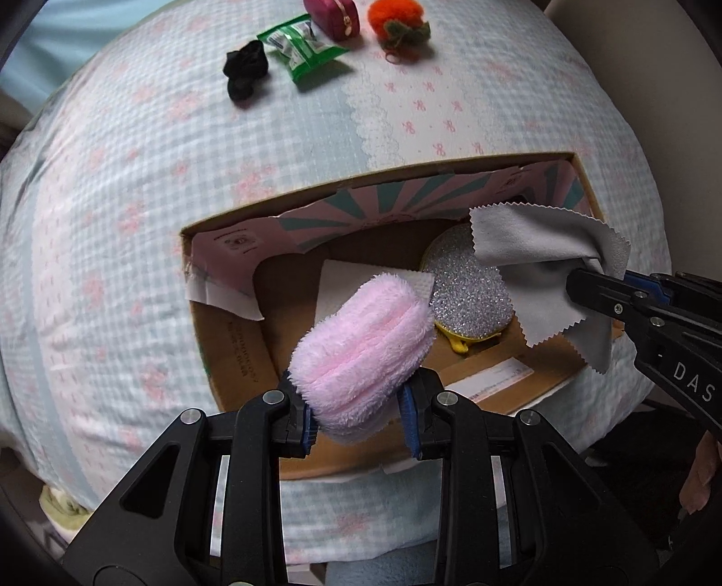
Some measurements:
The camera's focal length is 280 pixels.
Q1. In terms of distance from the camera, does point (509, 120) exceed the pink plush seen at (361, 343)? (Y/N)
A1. Y

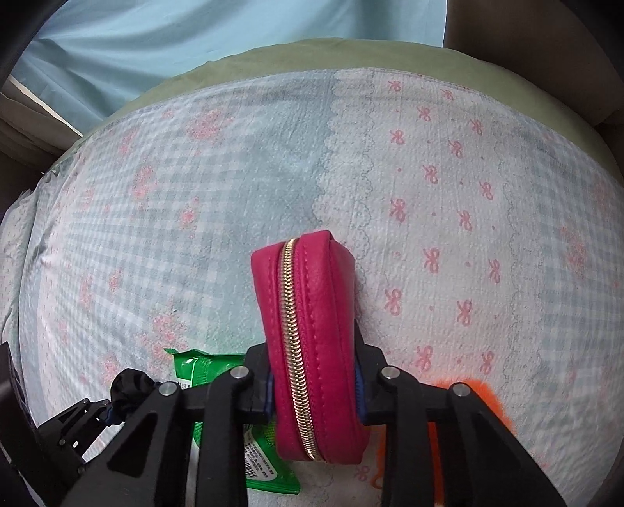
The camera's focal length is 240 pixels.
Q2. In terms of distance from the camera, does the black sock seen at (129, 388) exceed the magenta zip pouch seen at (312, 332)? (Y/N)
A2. Y

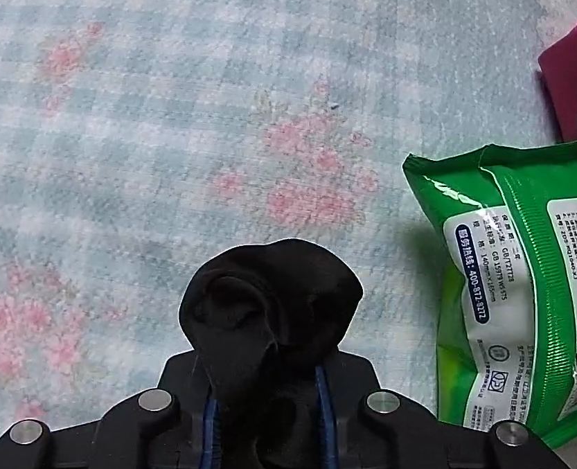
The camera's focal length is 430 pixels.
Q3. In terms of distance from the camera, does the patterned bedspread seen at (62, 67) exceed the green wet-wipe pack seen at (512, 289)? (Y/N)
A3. Y

